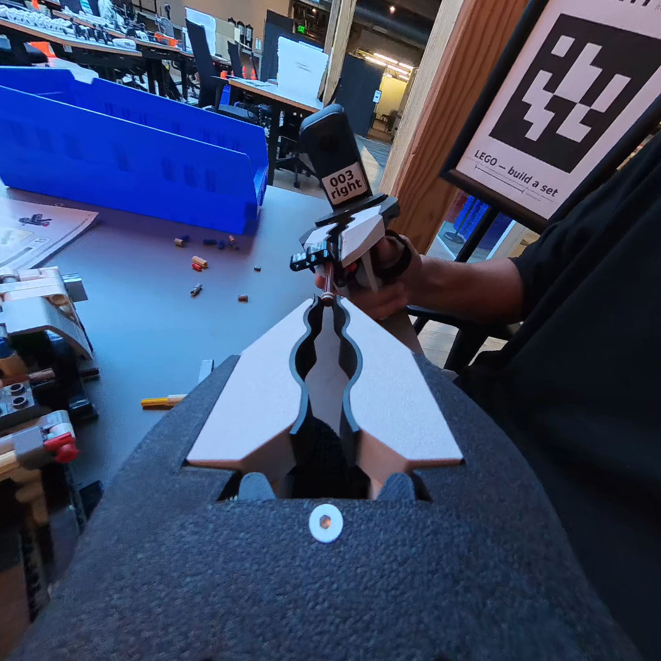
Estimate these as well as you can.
Let me know the depth of the spot at pixel <55, 61>.
A: 4.973 m
B: 2.353 m
B
What's the distance from my viewpoint to the spot at pixel <401, 455>?
A: 0.065 m
B: 0.141 m
A
Report the depth difference of the spot at pixel <519, 119> with respect to the spot at pixel <177, 251>.
A: 0.144 m
B: 0.508 m
C: 0.271 m
A
Quick one: depth of the spot at pixel <286, 411>?
A: 0.076 m
B: 0.110 m
A
nearer the camera? the spot at pixel <453, 35> or the spot at pixel <0, 567>
A: the spot at pixel <0, 567>
B: the spot at pixel <453, 35>
A
If I drew a straight line from the spot at pixel <177, 251> to the spot at pixel <0, 567>, how long would it be?
A: 0.158 m
B: 0.284 m
C: 0.511 m
B
